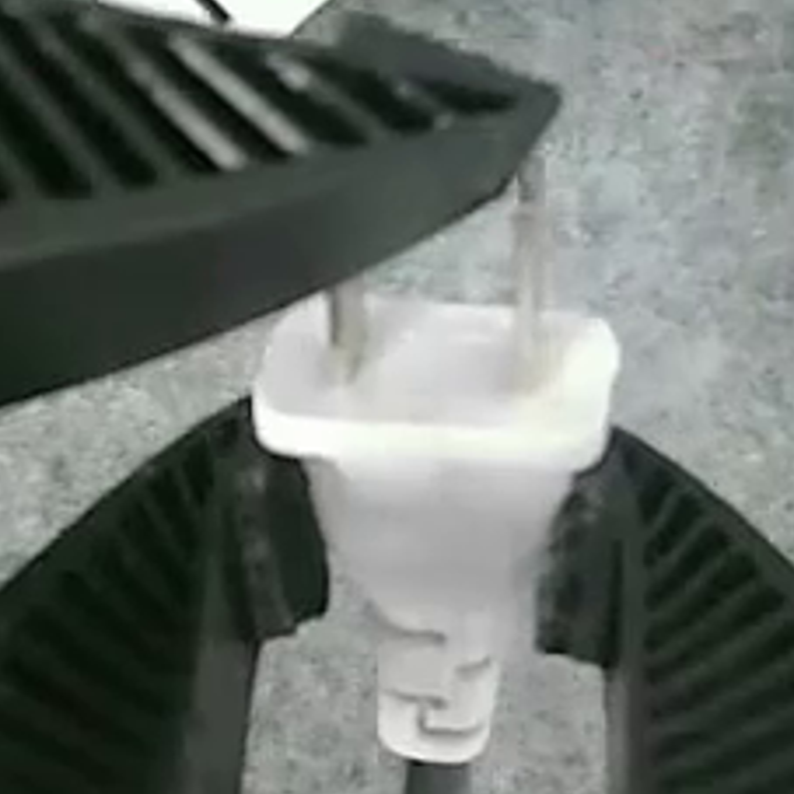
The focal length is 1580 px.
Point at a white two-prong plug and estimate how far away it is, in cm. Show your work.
Location: (445, 424)
Edges: (322, 537), (610, 421)
Size in pixels = √((610 - 322)² + (537 - 421)²) = 310 px
True size ≈ 2.5 cm
Depth = focal length · true size / size in pixels = 1580 · 2.5 / 310 = 12.7 cm
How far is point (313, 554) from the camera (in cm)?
12.5
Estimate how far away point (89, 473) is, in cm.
23.0
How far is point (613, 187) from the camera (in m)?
0.219
